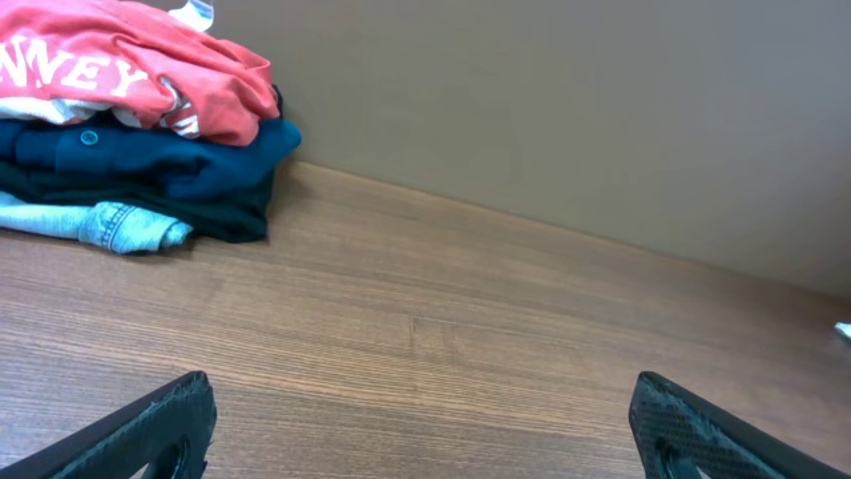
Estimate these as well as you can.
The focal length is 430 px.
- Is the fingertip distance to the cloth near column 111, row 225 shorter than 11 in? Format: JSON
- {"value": false}
